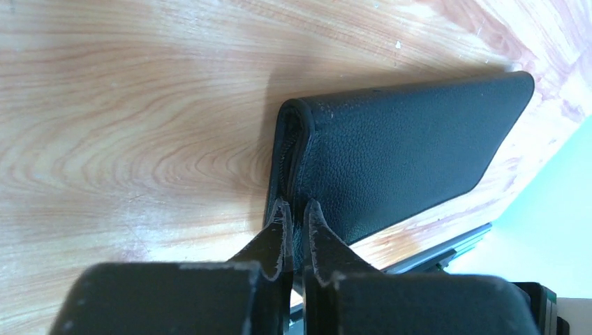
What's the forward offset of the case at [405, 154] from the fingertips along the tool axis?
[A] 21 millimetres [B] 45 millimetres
B
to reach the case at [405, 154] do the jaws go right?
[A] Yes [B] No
A
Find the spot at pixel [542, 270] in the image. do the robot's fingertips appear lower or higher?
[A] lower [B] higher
B
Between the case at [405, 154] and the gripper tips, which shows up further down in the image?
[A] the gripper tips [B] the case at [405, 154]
A
